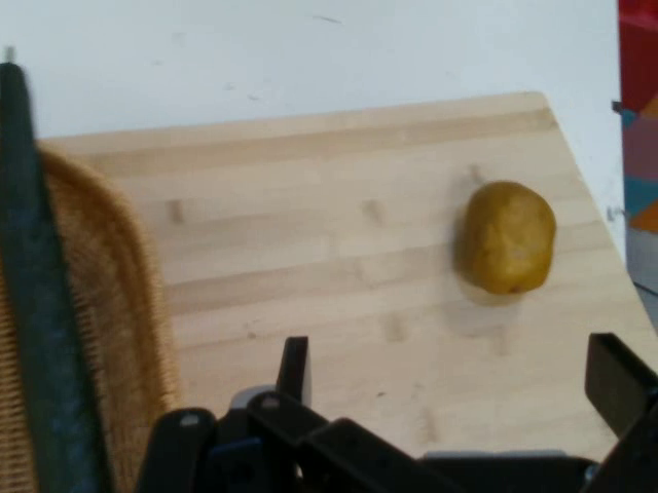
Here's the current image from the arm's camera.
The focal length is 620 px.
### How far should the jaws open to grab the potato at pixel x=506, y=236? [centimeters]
approx. 7.9 centimeters

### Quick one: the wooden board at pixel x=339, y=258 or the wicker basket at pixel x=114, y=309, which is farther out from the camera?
the wooden board

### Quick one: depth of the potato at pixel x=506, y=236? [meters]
approx. 0.440 meters

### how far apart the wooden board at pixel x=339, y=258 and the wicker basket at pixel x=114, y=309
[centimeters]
approx. 16.7 centimeters

